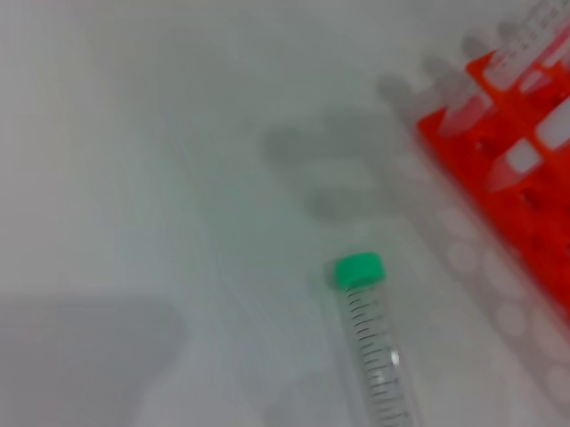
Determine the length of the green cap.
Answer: 2.0 cm
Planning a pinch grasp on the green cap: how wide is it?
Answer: 1.4 cm
